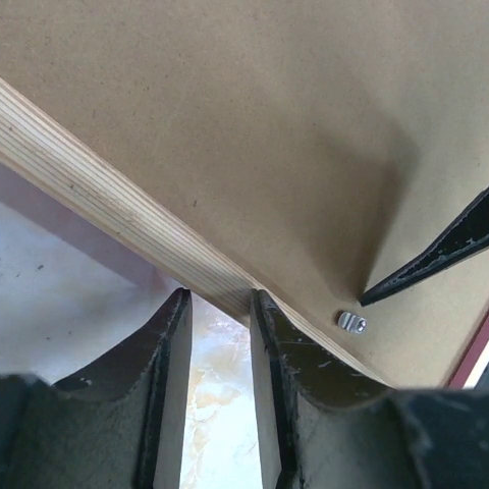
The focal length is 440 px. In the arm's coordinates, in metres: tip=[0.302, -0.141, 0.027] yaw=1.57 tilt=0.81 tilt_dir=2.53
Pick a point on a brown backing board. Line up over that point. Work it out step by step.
Brown backing board: at (313, 122)
Spot straight below the gripper: (220, 301)
Gap right in the picture ≈ 0.042 m
Gap up in the picture ≈ 0.059 m
Picture right, in the arm's axes = (cos(yaw), sin(yaw)) = (cos(1.57), sin(1.57)) = (0.001, 1.000)
Picture up, in the arm's axes = (-sin(yaw), cos(yaw)) = (-1.000, 0.001)
Move = gap right × picture right + gap up × picture up = 0.042 × (0.001, 1.000) + 0.059 × (-1.000, 0.001) = (-0.059, 0.042) m
Goal = tip + move = (0.302, -0.141) + (-0.059, 0.042) = (0.243, -0.099) m
Length of the move = √((-0.059)² + 0.042²) = 0.072 m
Already lined up (within 0.02 m)? 0.072 ≥ 0.02, so no
